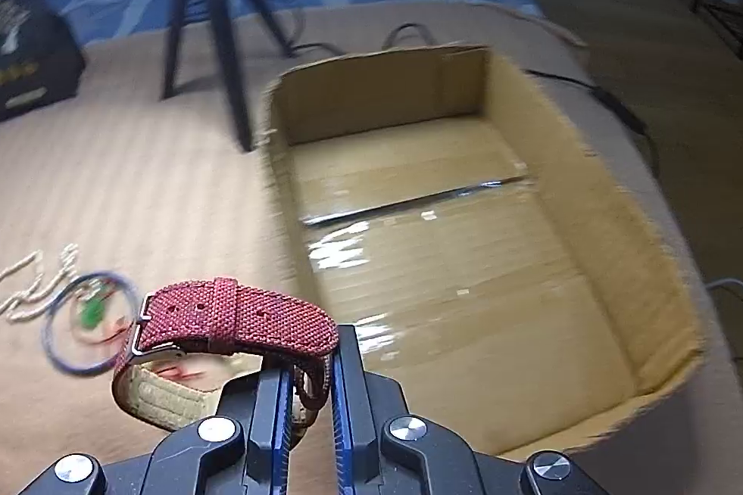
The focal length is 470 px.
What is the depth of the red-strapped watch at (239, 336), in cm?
10.8
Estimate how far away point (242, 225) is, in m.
0.30
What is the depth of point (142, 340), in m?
0.10
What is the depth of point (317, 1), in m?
0.53
